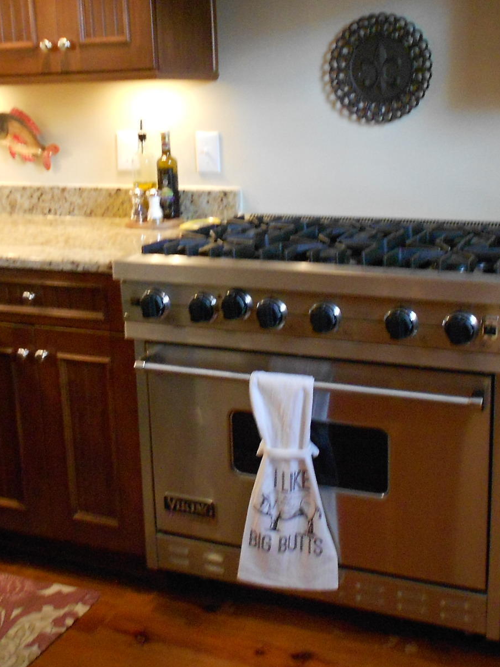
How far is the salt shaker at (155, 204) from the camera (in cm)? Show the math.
Edge pixels: (155, 188), (156, 224)
Actual size ~ 11.3 cm
Size in the image = sqrt((156 - 155)**2 + (224 - 188)**2) = 36 px
Focal length ~ 850 px
Distance = focal length * actual size / size in the image = 850 * 11.3 / 36 = 266.8 cm
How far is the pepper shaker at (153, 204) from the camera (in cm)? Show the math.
Edge pixels: (155, 188), (156, 224)
Actual size ~ 11.4 cm
Size in the image = sqrt((156 - 155)**2 + (224 - 188)**2) = 36 px
Distance = focal length * actual size / size in the image = 850 * 11.4 / 36 = 269.2 cm
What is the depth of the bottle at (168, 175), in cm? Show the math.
Edge pixels: (163, 132), (171, 218)
Actual size ~ 27.4 cm
Size in the image = sqrt((171 - 163)**2 + (218 - 132)**2) = 86 px
Distance = focal length * actual size / size in the image = 850 * 27.4 / 86 = 270.8 cm
